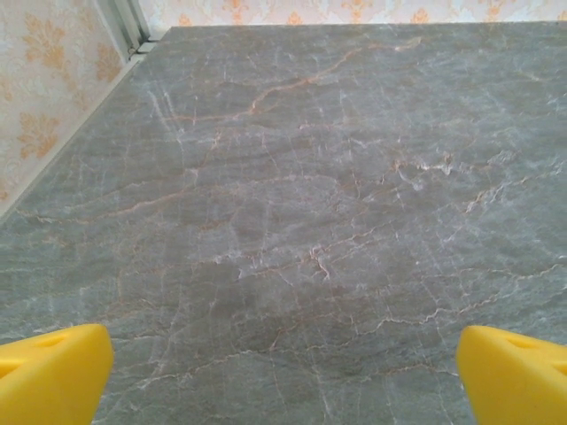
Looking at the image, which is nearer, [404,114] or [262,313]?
[262,313]

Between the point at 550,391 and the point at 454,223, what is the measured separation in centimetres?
15.3

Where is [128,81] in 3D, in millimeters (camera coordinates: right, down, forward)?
(-155, -134, 354)

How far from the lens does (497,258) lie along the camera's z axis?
188 millimetres

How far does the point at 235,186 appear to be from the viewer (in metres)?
0.243

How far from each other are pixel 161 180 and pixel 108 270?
0.251 feet

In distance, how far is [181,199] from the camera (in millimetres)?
242

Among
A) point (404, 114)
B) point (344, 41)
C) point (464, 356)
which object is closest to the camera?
point (464, 356)

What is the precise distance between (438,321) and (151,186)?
0.204m

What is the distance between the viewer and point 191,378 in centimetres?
16.7

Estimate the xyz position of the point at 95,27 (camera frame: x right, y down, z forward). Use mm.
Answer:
(-223, -225, 418)

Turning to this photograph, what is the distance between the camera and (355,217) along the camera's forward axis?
21.5 cm

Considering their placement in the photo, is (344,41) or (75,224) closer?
(75,224)

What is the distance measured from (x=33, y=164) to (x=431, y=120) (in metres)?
0.381

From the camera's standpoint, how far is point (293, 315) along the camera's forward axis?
18.1 centimetres

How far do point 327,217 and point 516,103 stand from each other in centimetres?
18.3

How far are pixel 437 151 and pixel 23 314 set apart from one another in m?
0.281

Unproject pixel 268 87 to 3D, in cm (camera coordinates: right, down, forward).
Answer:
(-0.9, -11.5, 31.7)

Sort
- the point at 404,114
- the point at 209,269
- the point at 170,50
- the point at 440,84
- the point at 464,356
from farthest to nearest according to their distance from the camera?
the point at 170,50 → the point at 440,84 → the point at 404,114 → the point at 209,269 → the point at 464,356

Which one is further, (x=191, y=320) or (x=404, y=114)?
(x=404, y=114)

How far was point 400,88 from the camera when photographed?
0.966 feet

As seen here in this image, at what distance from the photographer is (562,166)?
0.223m

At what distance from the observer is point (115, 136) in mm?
297
